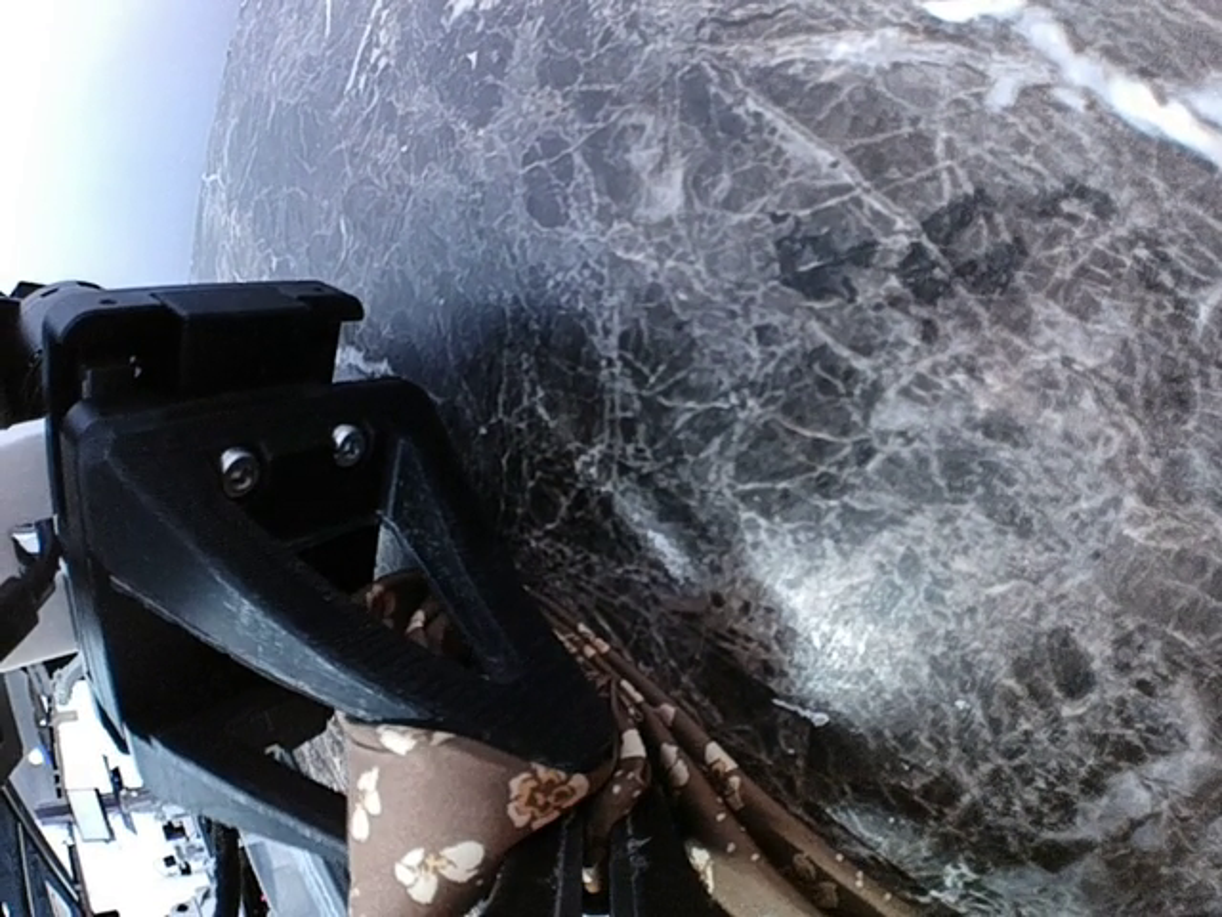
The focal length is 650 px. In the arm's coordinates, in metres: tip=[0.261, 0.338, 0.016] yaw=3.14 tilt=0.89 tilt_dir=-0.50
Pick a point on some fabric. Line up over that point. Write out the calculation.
Fabric: at (443, 803)
Where the gripper would land: (595, 791)
Gap right in the image: about 0.006 m, ignoring height (the point only appears left of the landing spot because of the viewpoint)
Gap up in the image: about 0.014 m
Image right, in the arm's axes = (cos(yaw), sin(yaw)) = (cos(3.14), sin(3.14)) = (-1.000, 0.002)
Image up, in the arm's axes = (-sin(yaw), cos(yaw)) = (-0.002, -1.000)
Move = gap right * image right + gap up * image up = 0.006 * (-1.000, 0.002) + 0.014 * (-0.002, -1.000) = (-0.006, -0.014) m
New position = tip + move = (0.261, 0.338) + (-0.006, -0.014) = (0.255, 0.324) m
Distance to move = sqrt((-0.006)^2 + (-0.014)^2) = 0.015 m
Lined up already (within 0.02 m)? 0.015 < 0.02, so yes
